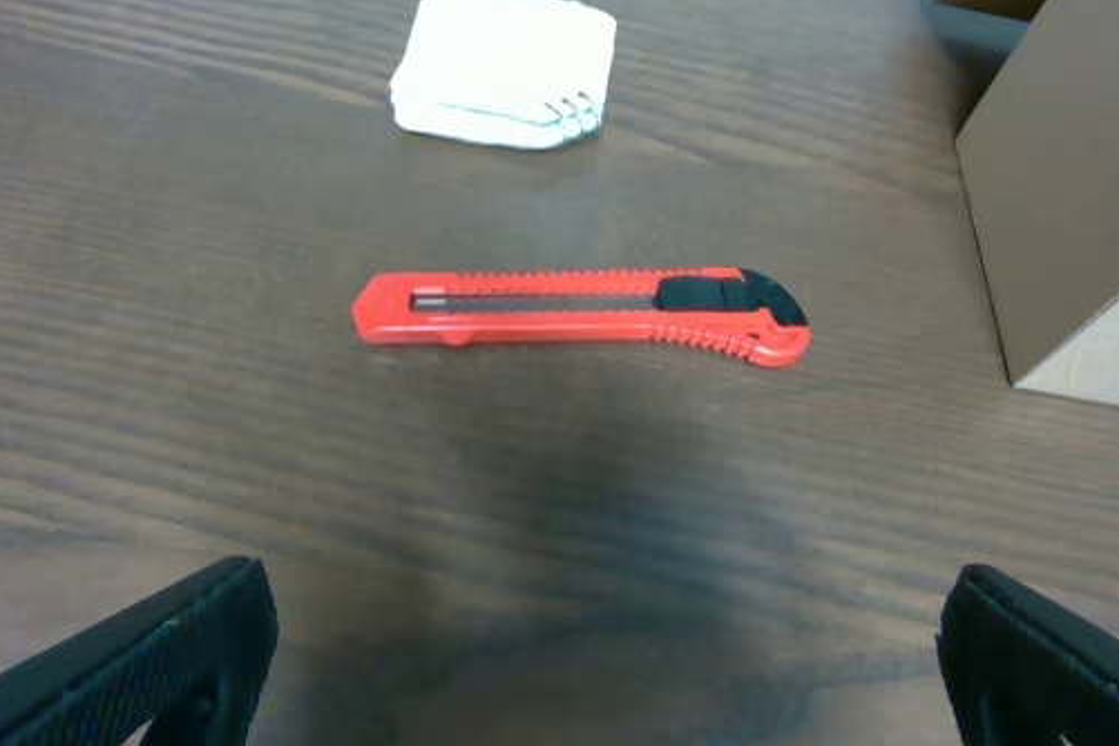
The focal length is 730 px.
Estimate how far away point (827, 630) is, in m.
0.198
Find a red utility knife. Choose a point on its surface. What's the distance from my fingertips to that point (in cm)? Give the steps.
Where the fingertips would meet: pixel (599, 602), depth ≈ 9.5 cm
Red utility knife: pixel (715, 309), depth ≈ 24.0 cm
Forward = object depth - fingertip depth = 24.0 - 9.5 = 14.5 cm
Right of the fingertips ≈ 3.7 cm
Down from the fingertips ≈ -4.6 cm
Straight-line distance = sqrt(forward^2 + right^2 + down^2) = sqrt(14.5^2 + 3.7^2 + (-4.6)^2) = 15.7 cm
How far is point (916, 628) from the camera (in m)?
0.201
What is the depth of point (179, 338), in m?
0.218
